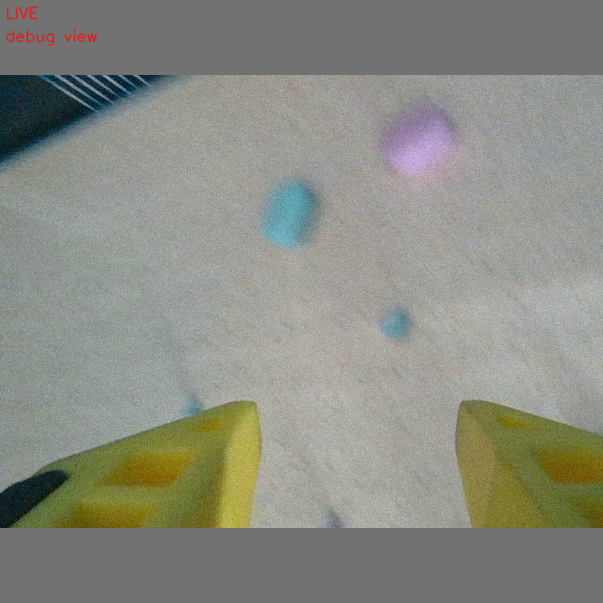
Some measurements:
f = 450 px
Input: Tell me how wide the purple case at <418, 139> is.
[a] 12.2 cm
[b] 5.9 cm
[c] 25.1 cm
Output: b
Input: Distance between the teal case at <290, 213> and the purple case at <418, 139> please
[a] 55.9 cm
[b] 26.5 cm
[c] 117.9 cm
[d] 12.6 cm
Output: d
